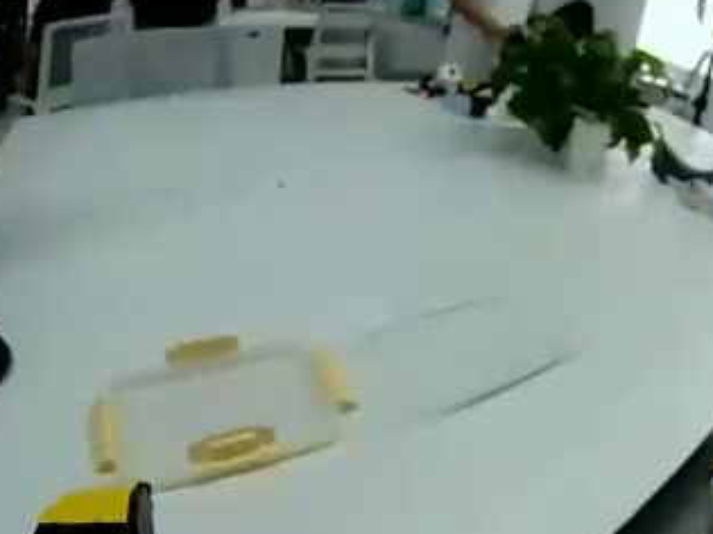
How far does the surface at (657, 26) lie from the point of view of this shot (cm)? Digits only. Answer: 438.1
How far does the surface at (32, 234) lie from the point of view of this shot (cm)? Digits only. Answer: 52.4
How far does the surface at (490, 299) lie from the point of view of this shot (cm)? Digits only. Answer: 49.1
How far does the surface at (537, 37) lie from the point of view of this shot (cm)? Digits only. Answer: 80.2
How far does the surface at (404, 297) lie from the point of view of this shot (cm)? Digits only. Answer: 48.4
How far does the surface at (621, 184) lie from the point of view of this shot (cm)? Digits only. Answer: 83.9
